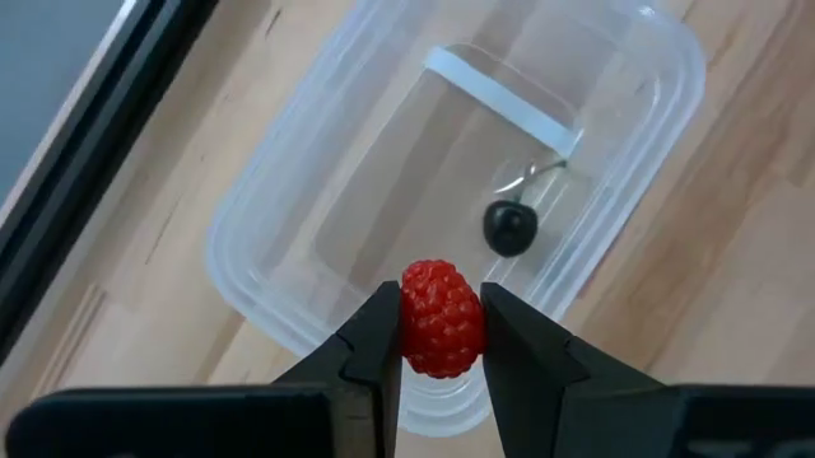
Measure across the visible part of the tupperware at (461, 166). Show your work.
Real size ≈ 16.9 cm
Edges: (312, 67), (601, 259)
Apparent size = sqrt((601 - 312)^2 + (259 - 67)^2) = 347 px
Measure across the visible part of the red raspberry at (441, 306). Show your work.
Real size ≈ 2.9 cm
Edges: (441, 259), (443, 378)
Apparent size = sqrt((443 - 441)^2 + (378 - 259)^2) = 119 px
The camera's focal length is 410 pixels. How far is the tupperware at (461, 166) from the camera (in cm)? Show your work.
Distance from the camera = focal length * real size / apparent size = 410 * 16.9 / 347 = 20.0 cm
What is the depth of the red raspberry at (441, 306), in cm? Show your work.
Distance from the camera = focal length * real size / apparent size = 410 * 2.9 / 119 = 10.0 cm
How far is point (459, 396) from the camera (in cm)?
19.1
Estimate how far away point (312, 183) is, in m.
0.202
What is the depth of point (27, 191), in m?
0.193
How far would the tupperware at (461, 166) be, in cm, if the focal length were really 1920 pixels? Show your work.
Distance from the camera = focal length * real size / apparent size = 1920 * 16.9 / 347 = 93.5 cm
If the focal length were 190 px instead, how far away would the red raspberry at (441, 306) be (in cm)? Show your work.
Distance from the camera = focal length * real size / apparent size = 190 * 2.9 / 119 = 4.6 cm
